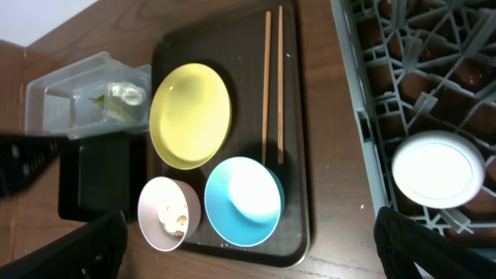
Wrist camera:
- Against the white round dish at pixel (438, 167), is the yellow plate at pixel (190, 113) farther from or nearer to the camera? Reply farther or closer.
= farther
- Which horizontal direction does the yellow plate at pixel (190, 113) take toward the white round dish at pixel (438, 167) in this image, right or left?
= right
- Ignoring left and right, is the white round dish at pixel (438, 167) up or down from the yellow plate at pixel (190, 113) in the picture?
= down
